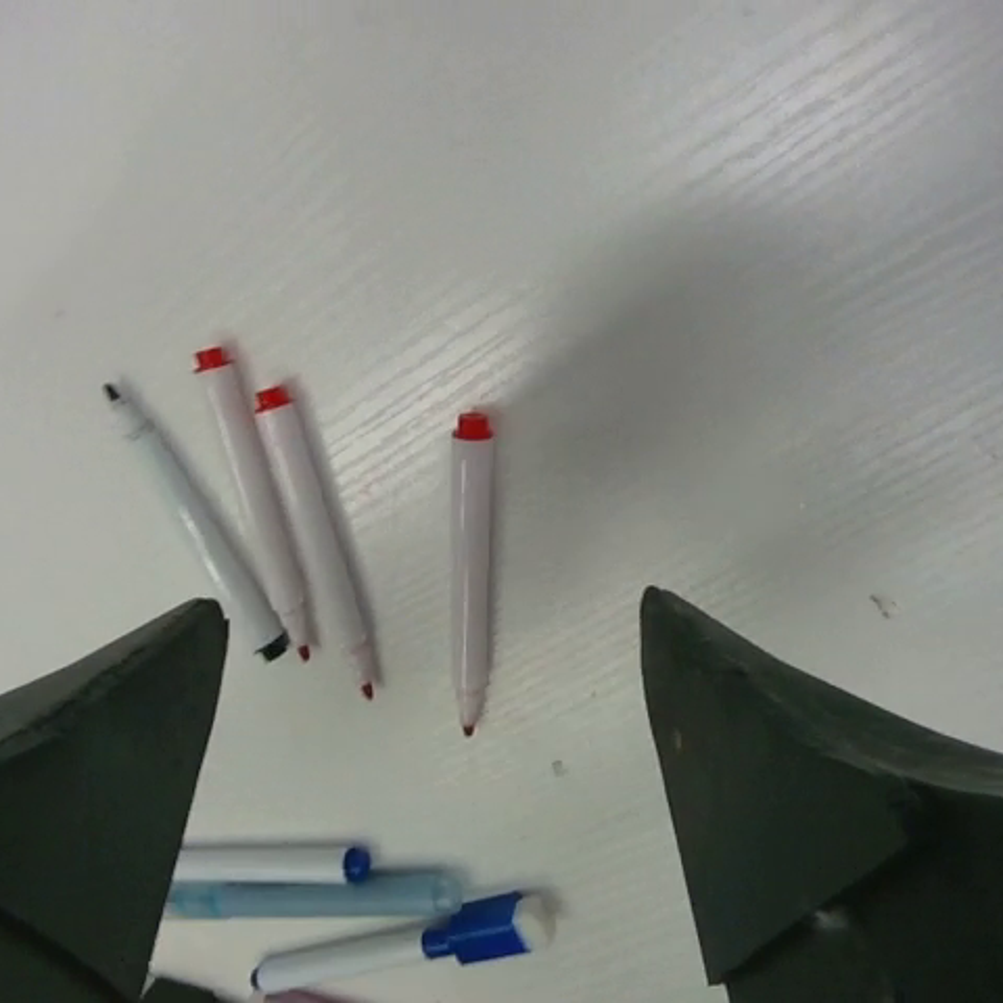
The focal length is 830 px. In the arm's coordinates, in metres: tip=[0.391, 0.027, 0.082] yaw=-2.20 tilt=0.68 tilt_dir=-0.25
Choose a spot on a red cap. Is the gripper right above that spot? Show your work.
Red cap: at (471, 427)
Where the gripper would land: (511, 524)
Gap right in the picture ≈ -0.009 m
Gap up in the picture ≈ 0.024 m
Picture right, in the arm's axes = (cos(yaw), sin(yaw)) = (cos(-2.20), sin(-2.20)) = (-0.589, -0.808)
Picture up, in the arm's axes = (-sin(yaw), cos(yaw)) = (0.808, -0.589)
Move = gap right × picture right + gap up × picture up = -0.009 × (-0.589, -0.808) + 0.024 × (0.808, -0.589) = (0.025, -0.007) m
Target = tip + move = (0.391, 0.027) + (0.025, -0.007) = (0.416, 0.020) m
Length of the move = √(0.025² + (-0.007)²) = 0.026 m
Lined up (within 0.02 m)? 0.026 ≥ 0.02, so no
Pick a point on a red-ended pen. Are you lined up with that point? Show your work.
Red-ended pen: at (337, 604)
Where the gripper would land: (511, 524)
Gap right in the picture ≈ -0.048 m
Gap up in the picture ≈ -0.025 m
Picture right, in the arm's axes = (cos(yaw), sin(yaw)) = (cos(-2.20), sin(-2.20)) = (-0.589, -0.808)
Picture up, in the arm's axes = (-sin(yaw), cos(yaw)) = (0.808, -0.589)
Move = gap right × picture right + gap up × picture up = -0.048 × (-0.589, -0.808) + (-0.025) × (0.808, -0.589) = (0.008, 0.054) m
Target = tip + move = (0.391, 0.027) + (0.008, 0.054) = (0.399, 0.081) m
Length of the move = √(0.008² + 0.054²) = 0.055 m
Lined up (within 0.02 m)? 0.055 ≥ 0.02, so no
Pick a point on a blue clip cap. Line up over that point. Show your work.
Blue clip cap: at (508, 924)
Where the gripper would land: (511, 524)
Gap right in the picture ≈ 0.001 m
Gap up in the picture ≈ -0.115 m
Picture right, in the arm's axes = (cos(yaw), sin(yaw)) = (cos(-2.20), sin(-2.20)) = (-0.589, -0.808)
Picture up, in the arm's axes = (-sin(yaw), cos(yaw)) = (0.808, -0.589)
Move = gap right × picture right + gap up × picture up = 0.001 × (-0.589, -0.808) + (-0.115) × (0.808, -0.589) = (-0.094, 0.067) m
Target = tip + move = (0.391, 0.027) + (-0.094, 0.067) = (0.297, 0.094) m
Length of the move = √((-0.094)² + 0.067²) = 0.115 m
Already lined up (within 0.02 m)? 0.115 ≥ 0.02, so no
